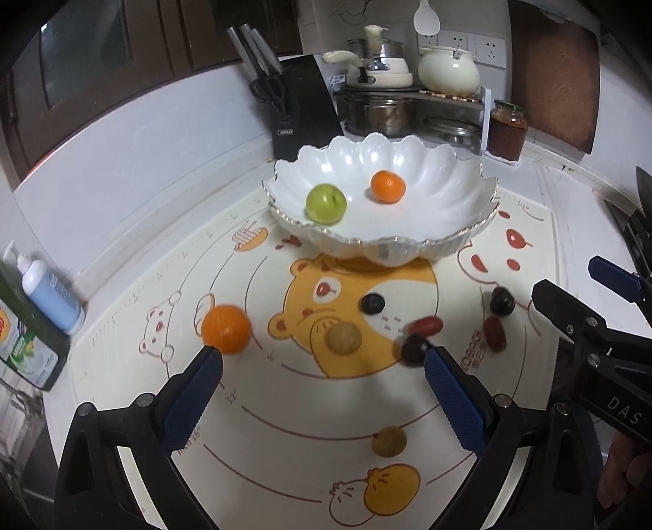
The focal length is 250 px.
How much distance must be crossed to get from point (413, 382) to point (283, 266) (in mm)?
182

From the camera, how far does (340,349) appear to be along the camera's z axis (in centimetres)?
19.0

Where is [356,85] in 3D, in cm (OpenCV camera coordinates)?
(8.4, -48.0, 48.9)

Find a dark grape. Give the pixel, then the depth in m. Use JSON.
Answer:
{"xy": [372, 304], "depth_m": 0.215}

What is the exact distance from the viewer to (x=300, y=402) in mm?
175

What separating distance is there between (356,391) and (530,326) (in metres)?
0.181

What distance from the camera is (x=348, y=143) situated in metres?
0.365

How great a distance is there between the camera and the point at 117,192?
0.300 meters

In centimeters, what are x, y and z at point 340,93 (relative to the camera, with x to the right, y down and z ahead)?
(4.4, -46.5, 50.9)

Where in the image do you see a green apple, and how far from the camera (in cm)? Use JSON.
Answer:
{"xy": [326, 203], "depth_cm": 26.6}

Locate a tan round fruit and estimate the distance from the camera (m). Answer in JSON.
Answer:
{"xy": [344, 337], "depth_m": 0.189}

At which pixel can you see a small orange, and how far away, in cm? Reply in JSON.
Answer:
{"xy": [387, 186], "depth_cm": 30.0}

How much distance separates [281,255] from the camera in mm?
292

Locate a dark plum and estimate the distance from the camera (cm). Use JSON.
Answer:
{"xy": [501, 301], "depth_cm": 18.4}

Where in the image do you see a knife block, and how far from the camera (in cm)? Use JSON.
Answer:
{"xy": [301, 106], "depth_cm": 40.5}

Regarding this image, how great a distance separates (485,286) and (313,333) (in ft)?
0.597

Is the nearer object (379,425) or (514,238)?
(379,425)

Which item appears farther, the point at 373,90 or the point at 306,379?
the point at 373,90

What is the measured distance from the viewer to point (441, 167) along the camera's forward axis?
12.79 inches

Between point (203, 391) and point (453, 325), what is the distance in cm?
20.0

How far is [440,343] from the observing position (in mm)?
190

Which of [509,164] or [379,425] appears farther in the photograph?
[509,164]

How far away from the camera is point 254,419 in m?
0.168
